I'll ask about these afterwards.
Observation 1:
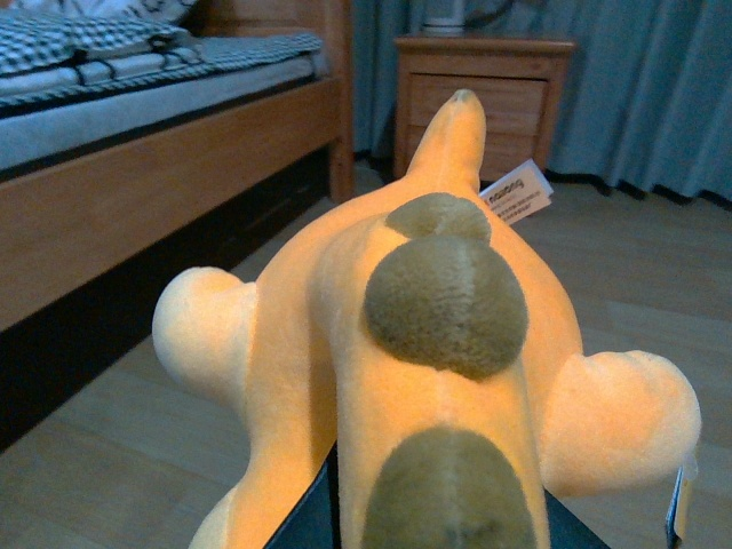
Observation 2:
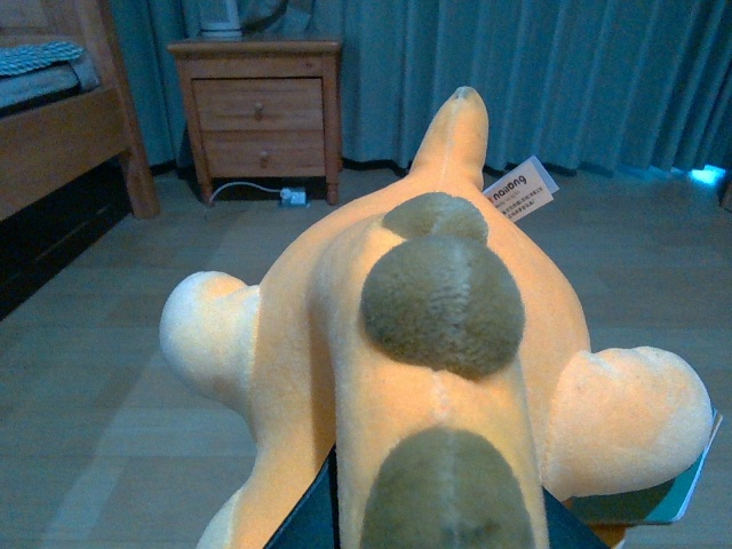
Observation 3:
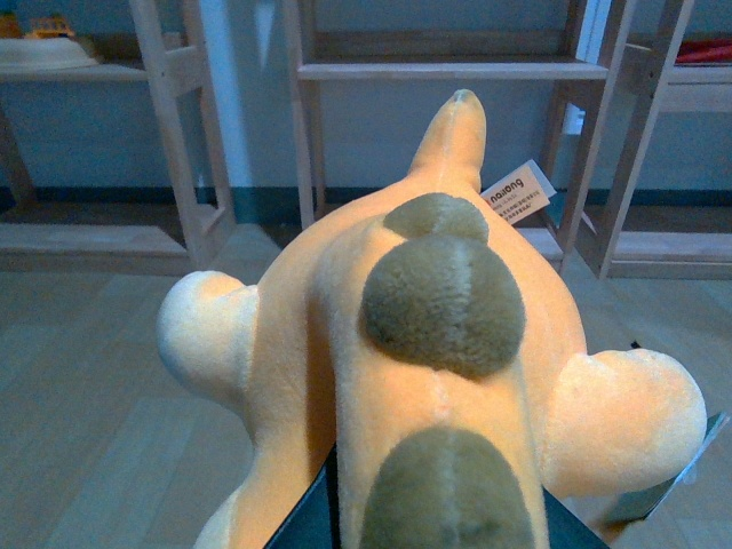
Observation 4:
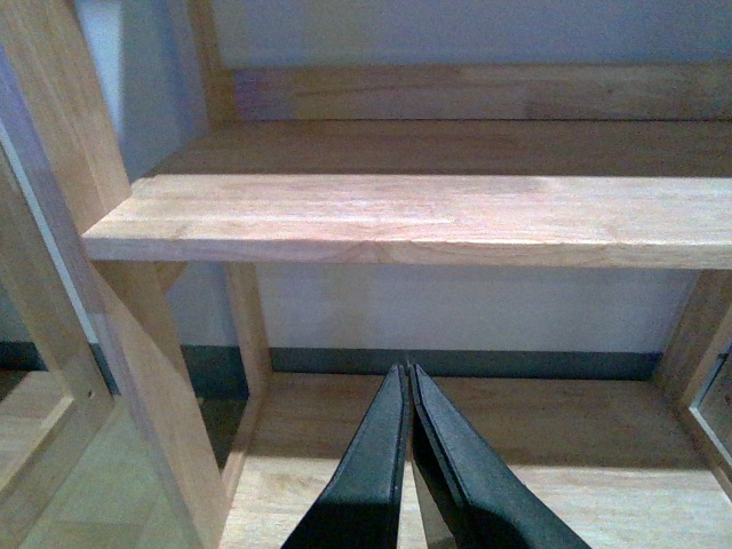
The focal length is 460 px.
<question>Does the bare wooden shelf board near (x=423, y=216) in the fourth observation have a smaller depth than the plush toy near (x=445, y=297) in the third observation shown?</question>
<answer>No.</answer>
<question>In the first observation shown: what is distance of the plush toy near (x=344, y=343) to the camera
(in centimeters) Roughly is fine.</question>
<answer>7 centimeters.</answer>
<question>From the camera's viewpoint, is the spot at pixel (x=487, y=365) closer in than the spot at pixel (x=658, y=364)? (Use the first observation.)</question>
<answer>Yes.</answer>
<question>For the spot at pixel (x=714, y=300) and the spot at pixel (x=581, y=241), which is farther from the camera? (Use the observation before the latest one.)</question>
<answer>The spot at pixel (x=581, y=241).</answer>
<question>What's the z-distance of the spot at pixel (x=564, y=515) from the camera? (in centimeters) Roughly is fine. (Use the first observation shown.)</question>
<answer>7 centimeters.</answer>
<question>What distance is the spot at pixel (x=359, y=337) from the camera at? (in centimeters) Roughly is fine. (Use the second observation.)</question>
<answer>7 centimeters.</answer>
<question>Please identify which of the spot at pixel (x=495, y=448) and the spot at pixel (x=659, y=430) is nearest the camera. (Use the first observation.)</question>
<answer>The spot at pixel (x=495, y=448).</answer>
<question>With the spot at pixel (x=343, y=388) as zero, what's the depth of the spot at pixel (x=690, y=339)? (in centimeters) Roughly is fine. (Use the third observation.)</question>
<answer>82 centimeters.</answer>
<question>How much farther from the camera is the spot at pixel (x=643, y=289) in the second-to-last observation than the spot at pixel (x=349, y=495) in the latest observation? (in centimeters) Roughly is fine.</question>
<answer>97 centimeters.</answer>
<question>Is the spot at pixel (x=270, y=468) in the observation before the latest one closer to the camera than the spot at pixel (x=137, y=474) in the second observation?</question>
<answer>Yes.</answer>
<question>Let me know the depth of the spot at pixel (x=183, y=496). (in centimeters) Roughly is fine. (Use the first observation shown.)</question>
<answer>63 centimeters.</answer>
